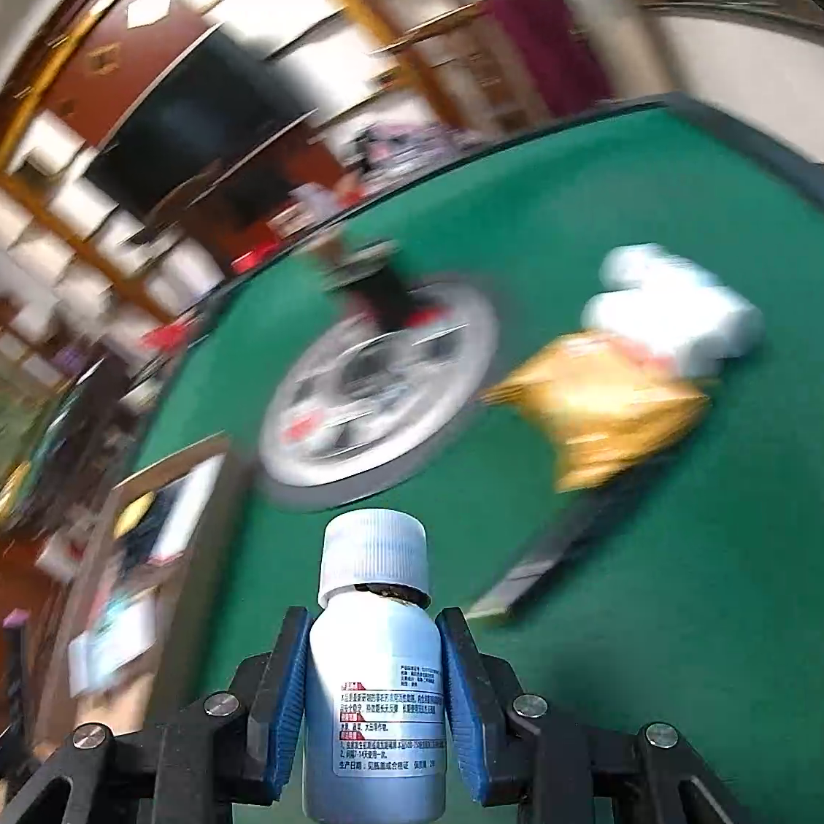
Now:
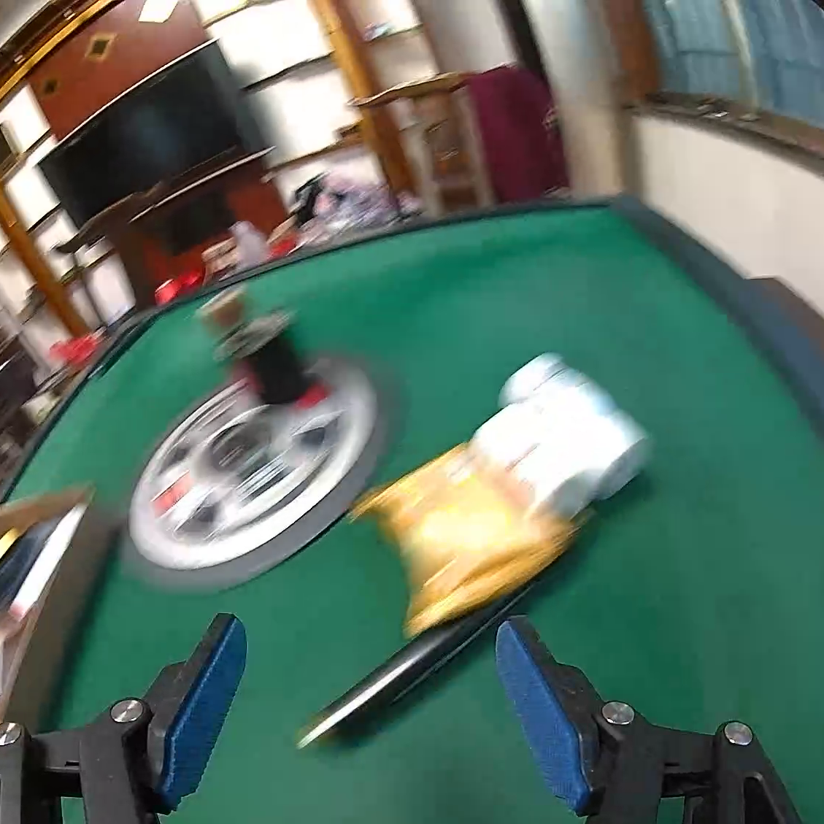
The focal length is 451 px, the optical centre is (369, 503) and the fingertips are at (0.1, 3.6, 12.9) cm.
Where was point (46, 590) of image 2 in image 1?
[193, 534]
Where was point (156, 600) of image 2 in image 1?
[305, 518]
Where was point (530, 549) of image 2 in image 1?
[662, 408]
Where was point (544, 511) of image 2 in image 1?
[668, 375]
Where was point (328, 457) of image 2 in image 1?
[452, 363]
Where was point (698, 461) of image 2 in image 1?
[801, 330]
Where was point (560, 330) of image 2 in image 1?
[645, 225]
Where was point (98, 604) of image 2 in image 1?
[246, 535]
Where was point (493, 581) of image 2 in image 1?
[632, 439]
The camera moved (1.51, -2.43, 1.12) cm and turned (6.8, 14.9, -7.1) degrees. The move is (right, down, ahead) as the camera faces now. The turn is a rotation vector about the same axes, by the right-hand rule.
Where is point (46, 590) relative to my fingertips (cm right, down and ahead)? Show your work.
Same point in image 1: (193, 534)
Lens distortion: too large to triangulate
Depth by eye ≈ 23.1 cm
Right of the camera ≈ -20.8 cm
Down from the camera ≈ 5.6 cm
From the fingertips = (right, down, depth) - fingertips = (-20.8, 5.6, 23.1) - (0.1, 3.6, 12.9) = (-20.9, 2.0, 10.2) cm
Between the fingers? no
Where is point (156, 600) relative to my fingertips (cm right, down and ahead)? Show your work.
Same point in image 1: (305, 518)
Lens distortion: too large to triangulate
Depth by eye ≈ 24.6 cm
Right of the camera ≈ -12.9 cm
Down from the camera ≈ 5.8 cm
From the fingertips = (right, down, depth) - fingertips = (-12.9, 5.8, 24.6) - (0.1, 3.6, 12.9) = (-13.0, 2.2, 11.7) cm
Between the fingers? no
